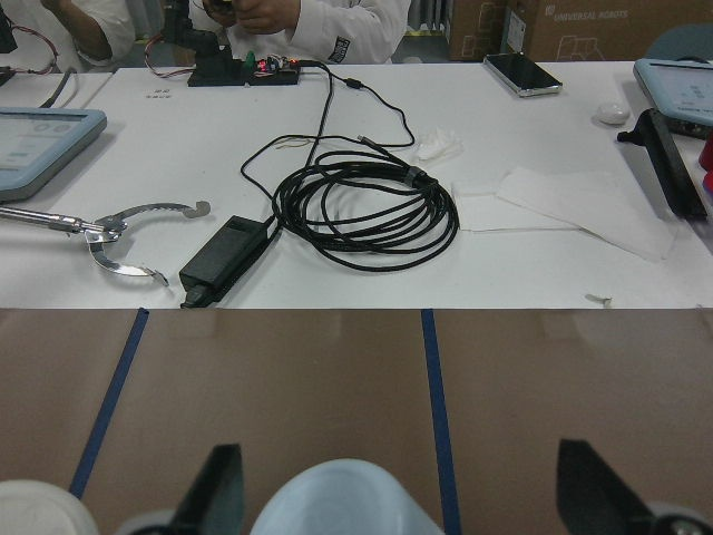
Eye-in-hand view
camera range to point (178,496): 32.8 centimetres
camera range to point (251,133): 81.0 centimetres
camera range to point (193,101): 89.1 centimetres
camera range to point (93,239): 59.9 centimetres
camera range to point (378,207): 65.9 centimetres
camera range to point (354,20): 113.2 centimetres
